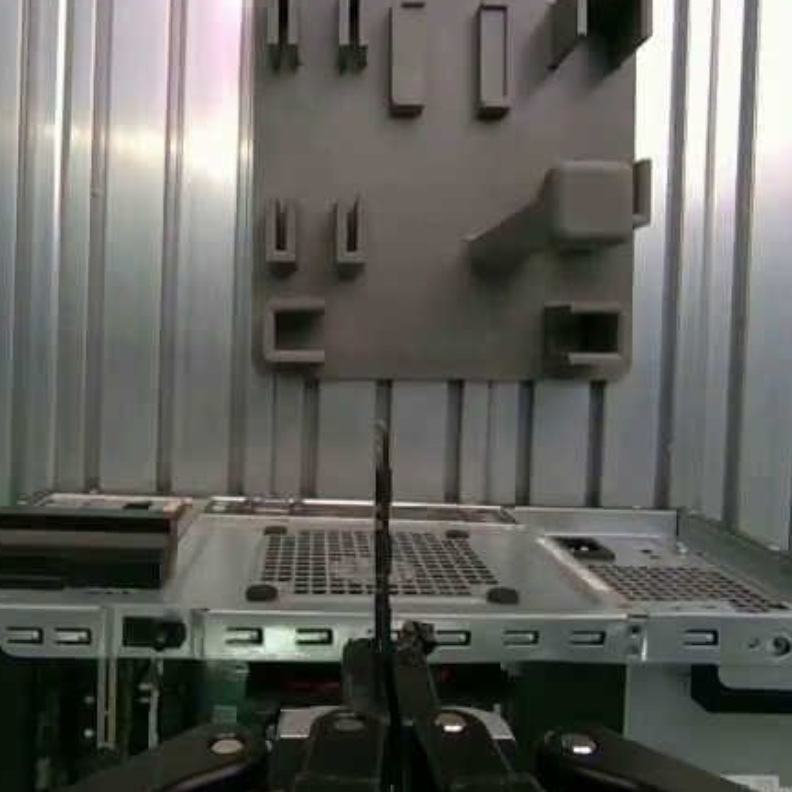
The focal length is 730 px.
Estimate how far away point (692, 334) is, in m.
0.404
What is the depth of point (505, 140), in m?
0.390
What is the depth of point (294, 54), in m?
0.378
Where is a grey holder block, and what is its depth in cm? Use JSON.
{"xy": [602, 11], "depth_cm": 38.1}
